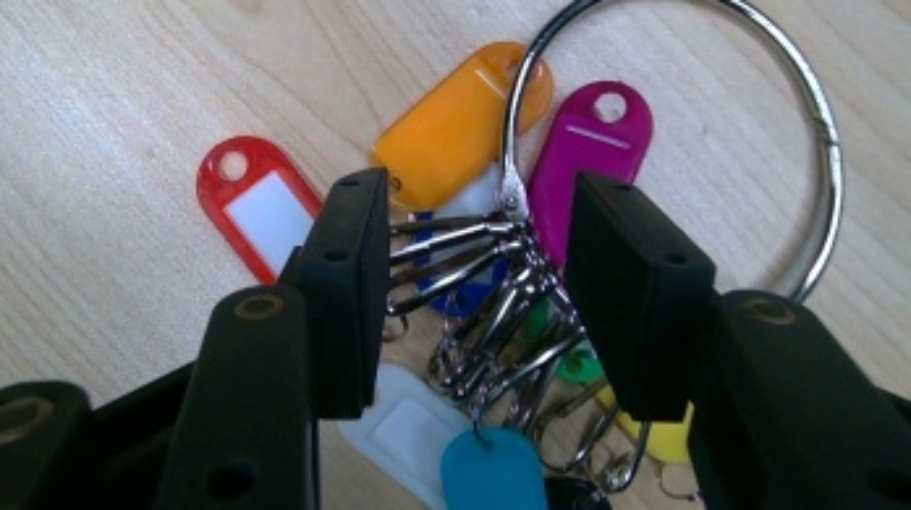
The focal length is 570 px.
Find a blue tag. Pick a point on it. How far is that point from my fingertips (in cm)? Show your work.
Where the fingertips would meet: pixel (478, 229), depth ≈ 11.2 cm
Blue tag: pixel (490, 466), depth ≈ 12.0 cm
Ahead = object depth - fingertip depth = 12.0 - 11.2 = 0.8 cm
Right of the fingertips ≈ 0.3 cm
Down from the fingertips ≈ 5.1 cm
Distance = √(ahead² + right² + down²) = √(0.8² + 0.3² + 5.1²) = 5.2 cm
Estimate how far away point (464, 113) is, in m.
0.13
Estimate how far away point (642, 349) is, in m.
0.07
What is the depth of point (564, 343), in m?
0.12
